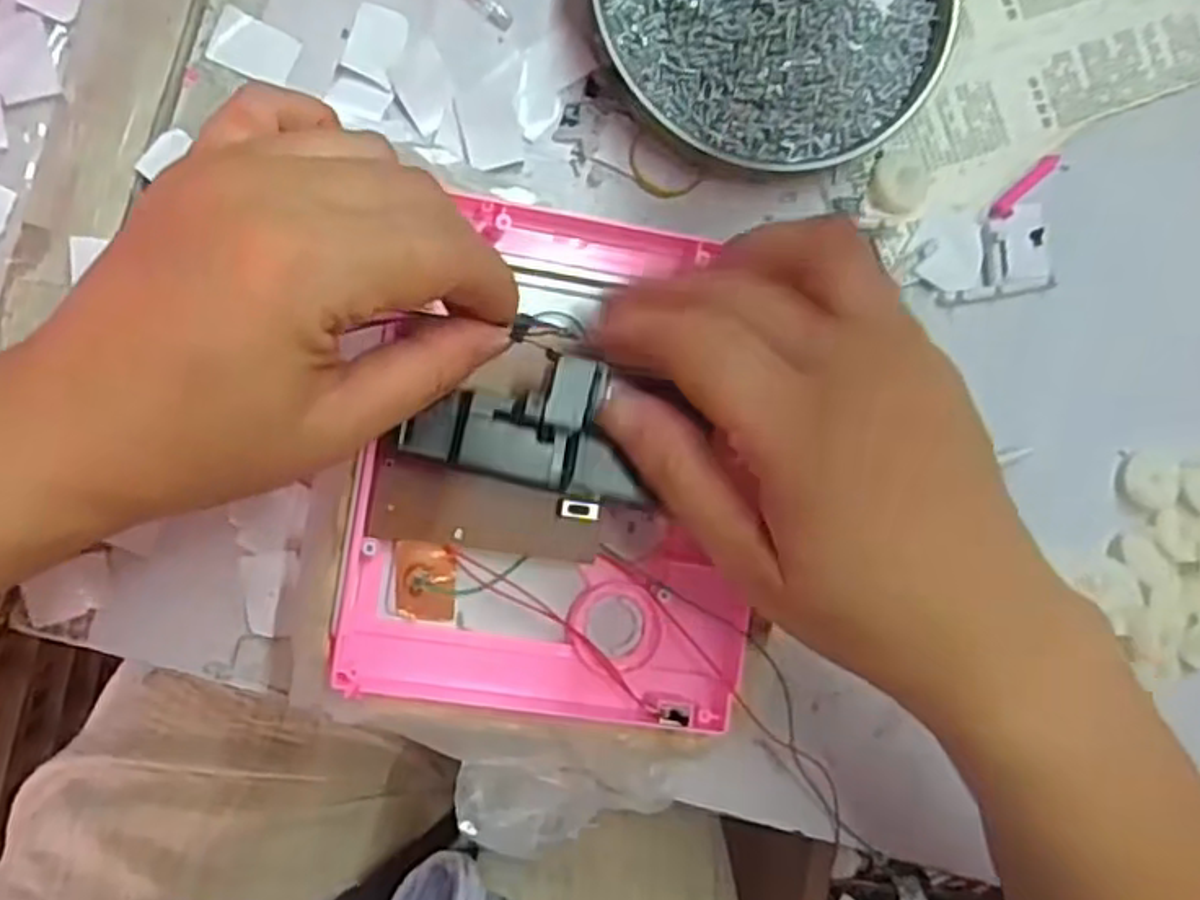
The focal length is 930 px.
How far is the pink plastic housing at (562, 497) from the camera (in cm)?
30.4
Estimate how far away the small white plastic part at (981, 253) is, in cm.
36.1
